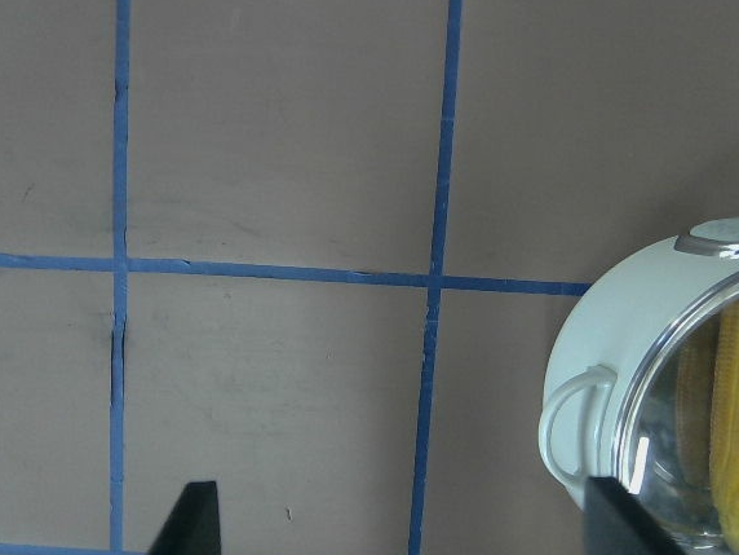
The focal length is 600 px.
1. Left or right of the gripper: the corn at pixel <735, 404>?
The answer is right.
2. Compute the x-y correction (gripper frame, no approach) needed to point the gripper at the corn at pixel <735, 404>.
It's 9.6in right and 2.0in down.
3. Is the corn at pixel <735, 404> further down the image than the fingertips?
No.
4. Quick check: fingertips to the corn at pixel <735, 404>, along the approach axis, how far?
9.1in forward.
